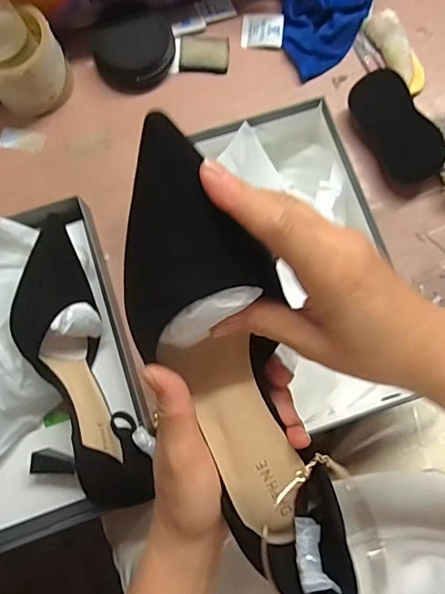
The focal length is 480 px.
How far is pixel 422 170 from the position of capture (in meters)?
0.509

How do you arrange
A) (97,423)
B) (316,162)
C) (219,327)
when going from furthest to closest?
(316,162)
(97,423)
(219,327)

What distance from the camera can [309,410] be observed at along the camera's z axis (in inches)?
18.70

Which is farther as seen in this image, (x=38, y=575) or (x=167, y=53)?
(x=38, y=575)

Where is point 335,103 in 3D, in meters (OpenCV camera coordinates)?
(0.136, -0.232, 0.546)

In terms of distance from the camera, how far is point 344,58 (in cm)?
55.0

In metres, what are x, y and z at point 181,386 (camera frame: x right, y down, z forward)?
(-0.021, 0.047, 0.262)

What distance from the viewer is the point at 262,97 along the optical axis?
0.550 m

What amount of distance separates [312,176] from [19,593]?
1149 millimetres

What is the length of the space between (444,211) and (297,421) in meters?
0.350

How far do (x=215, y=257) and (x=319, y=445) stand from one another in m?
0.333

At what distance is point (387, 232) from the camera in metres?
0.516

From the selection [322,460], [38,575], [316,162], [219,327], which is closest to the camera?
[219,327]

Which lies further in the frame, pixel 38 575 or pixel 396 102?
pixel 38 575

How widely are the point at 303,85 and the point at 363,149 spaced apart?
0.109m

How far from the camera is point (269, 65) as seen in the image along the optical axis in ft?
1.808

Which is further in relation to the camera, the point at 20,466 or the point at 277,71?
the point at 277,71

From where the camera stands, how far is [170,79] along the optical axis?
1.815ft

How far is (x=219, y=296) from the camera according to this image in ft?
0.760

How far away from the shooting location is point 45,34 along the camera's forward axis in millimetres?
488

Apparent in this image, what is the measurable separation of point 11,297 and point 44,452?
6.06 inches

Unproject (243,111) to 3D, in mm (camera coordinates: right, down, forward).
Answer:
(26, -220, 550)

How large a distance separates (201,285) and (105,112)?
1.274ft
